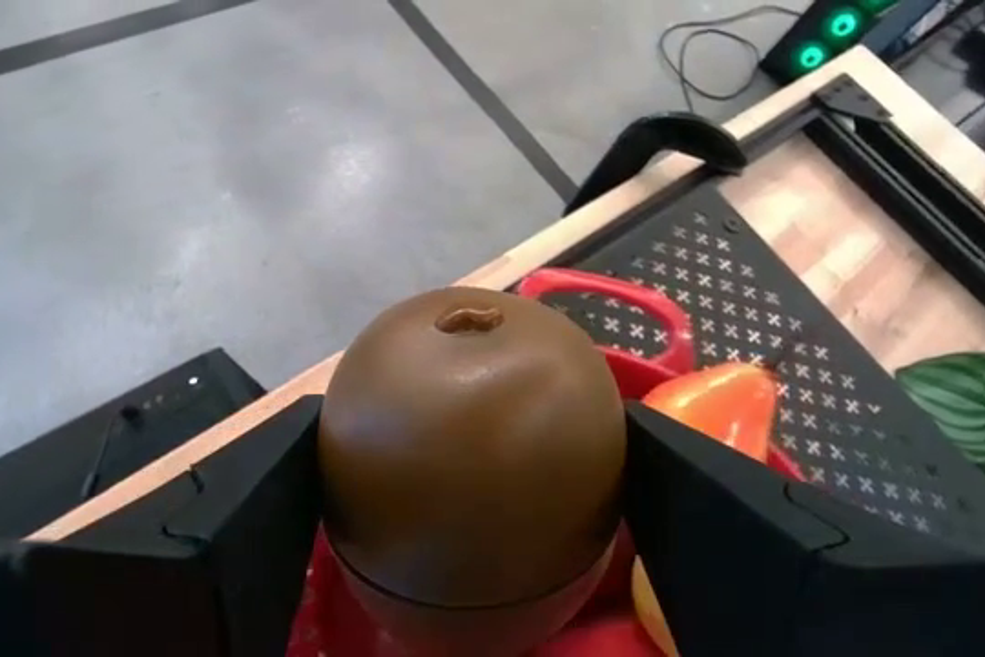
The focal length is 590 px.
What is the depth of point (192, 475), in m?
0.076
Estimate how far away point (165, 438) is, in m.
0.620
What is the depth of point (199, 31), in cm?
152.7
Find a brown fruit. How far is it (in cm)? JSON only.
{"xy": [471, 448], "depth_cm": 8.1}
